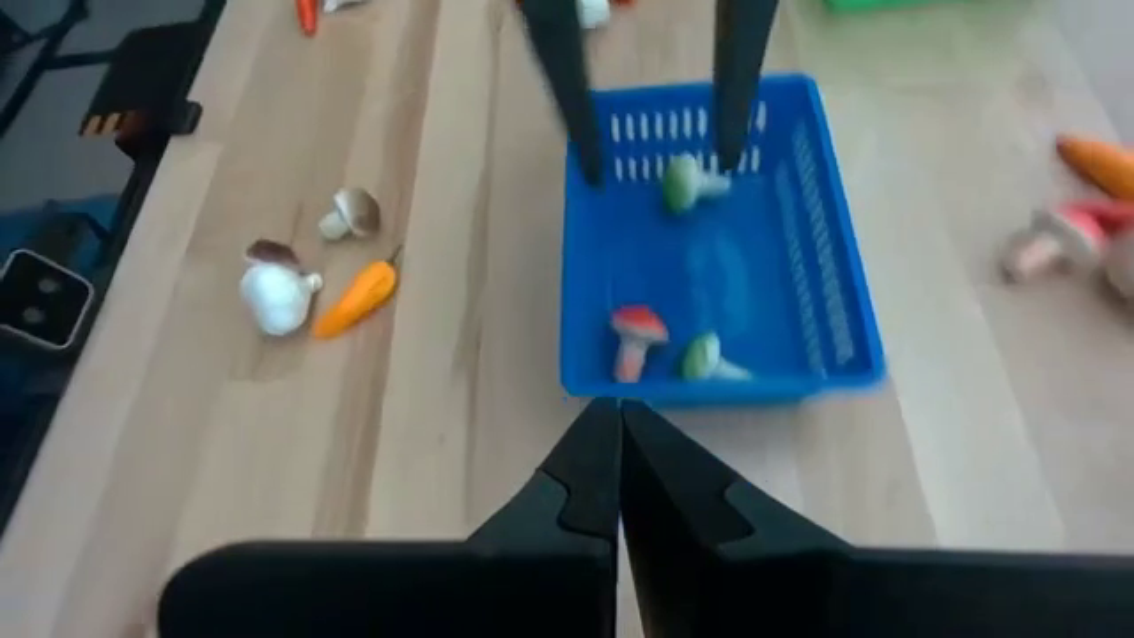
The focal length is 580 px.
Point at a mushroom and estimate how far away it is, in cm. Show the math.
Location: (640, 326)
Edge pixels: (638, 305), (642, 369)
Size in the image = √((642 − 638)² + (369 − 305)²) = 64 px
True size ≈ 2.8 cm
Distance = focal length × true size / size in the image = 580 × 2.8 / 64 = 25.4 cm
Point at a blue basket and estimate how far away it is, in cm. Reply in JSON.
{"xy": [741, 268], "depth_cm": 28.2}
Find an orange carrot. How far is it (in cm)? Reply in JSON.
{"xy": [1101, 160], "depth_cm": 27.4}
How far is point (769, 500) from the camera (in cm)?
6.8
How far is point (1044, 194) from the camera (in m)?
0.281
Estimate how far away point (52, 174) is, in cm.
162.2
